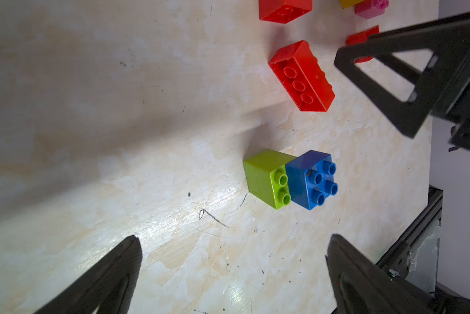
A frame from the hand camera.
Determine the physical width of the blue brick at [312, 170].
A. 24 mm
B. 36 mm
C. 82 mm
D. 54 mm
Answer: B.
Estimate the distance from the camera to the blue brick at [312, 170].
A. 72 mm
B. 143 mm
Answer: B.
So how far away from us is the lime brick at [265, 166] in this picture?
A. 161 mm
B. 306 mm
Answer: A.
